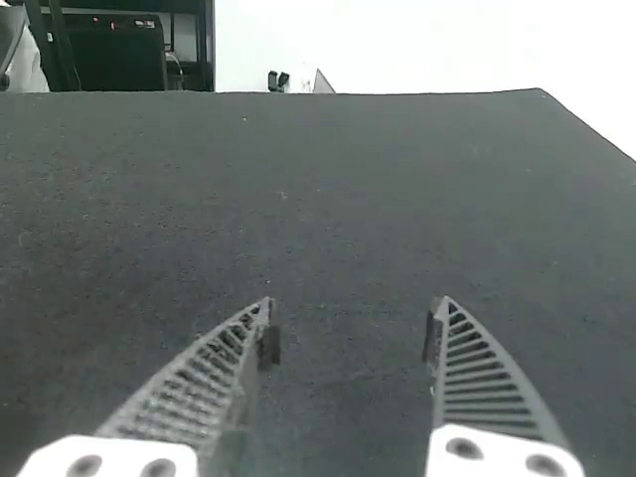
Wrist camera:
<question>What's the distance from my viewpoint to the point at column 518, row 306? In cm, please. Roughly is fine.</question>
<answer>~25 cm.</answer>
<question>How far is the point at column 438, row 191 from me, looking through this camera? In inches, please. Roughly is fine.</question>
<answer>~12 in.</answer>
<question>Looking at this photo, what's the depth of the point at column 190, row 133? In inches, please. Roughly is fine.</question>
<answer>~13 in.</answer>
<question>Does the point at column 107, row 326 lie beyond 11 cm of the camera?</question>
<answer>Yes.</answer>
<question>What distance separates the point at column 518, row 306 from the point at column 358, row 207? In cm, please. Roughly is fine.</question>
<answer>~11 cm.</answer>
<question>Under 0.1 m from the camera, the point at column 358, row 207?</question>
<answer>No.</answer>
